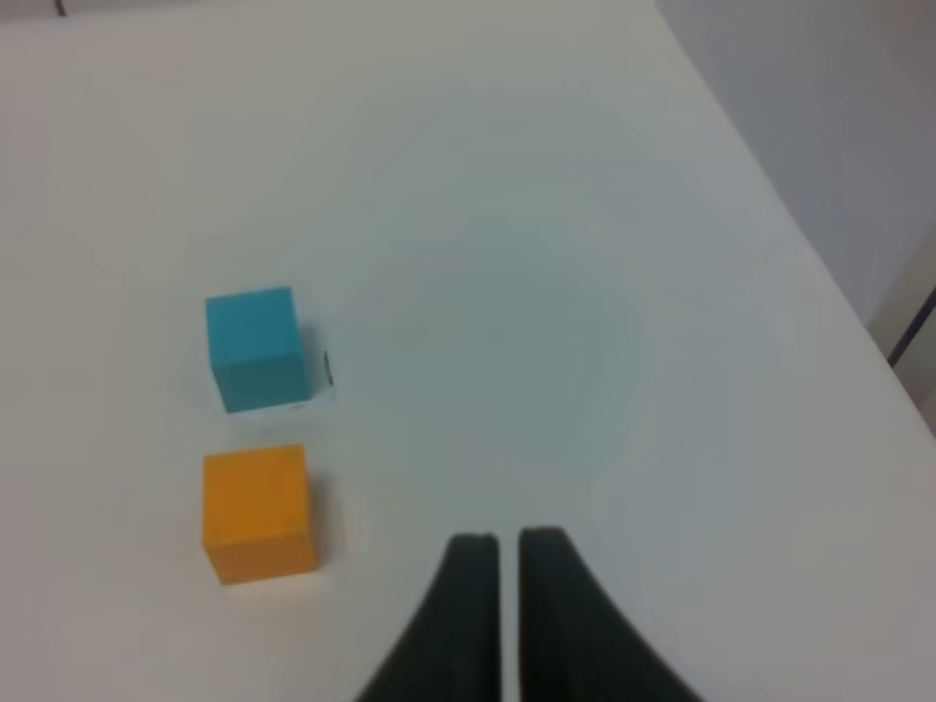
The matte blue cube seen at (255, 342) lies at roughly 0.403 m from the camera.
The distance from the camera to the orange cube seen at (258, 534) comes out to 0.349 m.
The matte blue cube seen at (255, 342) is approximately 0.040 m in width.
